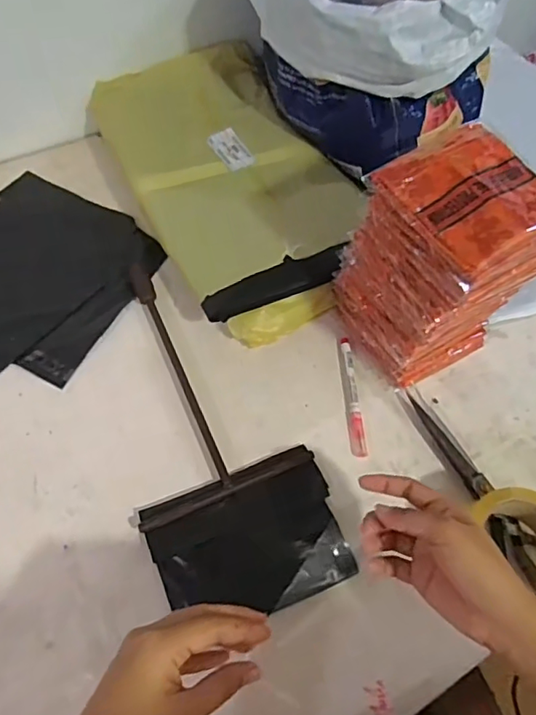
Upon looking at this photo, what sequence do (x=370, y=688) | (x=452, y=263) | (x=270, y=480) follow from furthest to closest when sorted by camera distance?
(x=270, y=480) > (x=370, y=688) > (x=452, y=263)

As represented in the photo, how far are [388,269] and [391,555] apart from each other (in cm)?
25.4

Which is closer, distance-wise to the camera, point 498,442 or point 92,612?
point 92,612

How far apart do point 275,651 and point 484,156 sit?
1.526ft

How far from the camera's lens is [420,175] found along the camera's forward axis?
0.47 meters

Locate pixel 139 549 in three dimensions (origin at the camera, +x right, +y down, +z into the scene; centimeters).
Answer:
(-11.9, 17.6, 50.9)

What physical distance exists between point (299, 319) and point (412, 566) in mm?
297

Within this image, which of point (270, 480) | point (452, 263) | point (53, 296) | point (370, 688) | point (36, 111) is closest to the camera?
point (452, 263)

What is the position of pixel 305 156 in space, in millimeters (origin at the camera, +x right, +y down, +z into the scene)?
(50, -269, 701)

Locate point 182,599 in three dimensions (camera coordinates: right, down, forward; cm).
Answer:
(-7.7, 21.4, 49.5)

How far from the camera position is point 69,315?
0.63 metres

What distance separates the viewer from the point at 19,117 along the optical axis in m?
0.72

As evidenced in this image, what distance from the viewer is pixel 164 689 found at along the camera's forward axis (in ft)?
1.06

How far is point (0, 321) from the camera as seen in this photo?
630 millimetres

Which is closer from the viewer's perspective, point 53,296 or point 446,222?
point 446,222

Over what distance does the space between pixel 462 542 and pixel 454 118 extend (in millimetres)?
504

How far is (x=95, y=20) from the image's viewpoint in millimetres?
710

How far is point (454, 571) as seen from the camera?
39.1 cm

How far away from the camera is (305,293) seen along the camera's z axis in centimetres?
63.2

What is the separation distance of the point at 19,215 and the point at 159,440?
1.240 feet

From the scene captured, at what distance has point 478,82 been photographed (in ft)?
2.23

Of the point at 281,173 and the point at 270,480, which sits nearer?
the point at 270,480

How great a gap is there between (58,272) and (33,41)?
0.33 m
